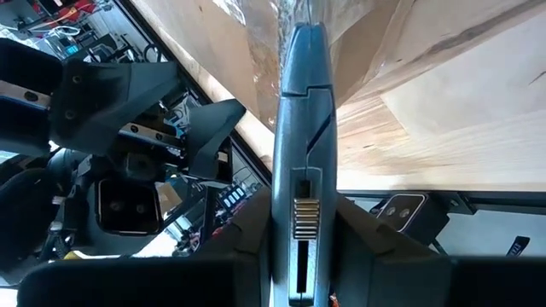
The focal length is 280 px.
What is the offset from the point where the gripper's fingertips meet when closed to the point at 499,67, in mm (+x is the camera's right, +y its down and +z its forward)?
(103, -61, 28)

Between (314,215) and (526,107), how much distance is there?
14.0cm

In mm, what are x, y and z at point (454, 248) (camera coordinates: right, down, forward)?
(178, 93, 267)

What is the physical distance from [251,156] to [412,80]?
19.92 inches

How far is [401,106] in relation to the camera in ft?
0.666

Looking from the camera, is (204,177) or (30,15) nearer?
(204,177)

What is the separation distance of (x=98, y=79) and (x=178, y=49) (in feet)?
1.461

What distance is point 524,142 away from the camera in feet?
0.498

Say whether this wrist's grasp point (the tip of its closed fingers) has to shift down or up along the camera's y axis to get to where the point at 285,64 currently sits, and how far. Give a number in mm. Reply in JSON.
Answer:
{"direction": "up", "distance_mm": 42}

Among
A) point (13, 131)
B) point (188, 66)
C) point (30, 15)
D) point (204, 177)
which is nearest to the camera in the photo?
point (13, 131)

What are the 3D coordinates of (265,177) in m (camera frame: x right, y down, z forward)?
(-0.014, 0.059, 0.662)

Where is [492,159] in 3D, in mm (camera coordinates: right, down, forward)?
(140, 4, 173)

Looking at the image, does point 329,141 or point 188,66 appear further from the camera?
point 188,66

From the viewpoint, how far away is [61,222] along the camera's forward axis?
0.189m

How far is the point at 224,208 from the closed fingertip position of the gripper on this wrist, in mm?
2087

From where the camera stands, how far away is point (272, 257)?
80mm

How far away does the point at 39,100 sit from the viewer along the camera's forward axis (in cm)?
16.6

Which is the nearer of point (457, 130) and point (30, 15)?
point (457, 130)

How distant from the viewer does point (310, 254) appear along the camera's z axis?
0.077 m

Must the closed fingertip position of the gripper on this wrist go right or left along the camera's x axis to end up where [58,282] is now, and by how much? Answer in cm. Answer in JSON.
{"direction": "left", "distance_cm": 3.7}

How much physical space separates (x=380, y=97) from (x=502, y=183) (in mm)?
98

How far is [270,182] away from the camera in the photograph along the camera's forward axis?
662 millimetres

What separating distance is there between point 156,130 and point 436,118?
0.209 m

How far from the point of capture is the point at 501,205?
19.2cm

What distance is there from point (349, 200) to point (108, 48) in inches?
188.50

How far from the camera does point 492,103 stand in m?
0.151

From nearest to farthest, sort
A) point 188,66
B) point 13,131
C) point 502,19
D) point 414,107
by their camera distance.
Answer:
point 502,19 < point 13,131 < point 414,107 < point 188,66
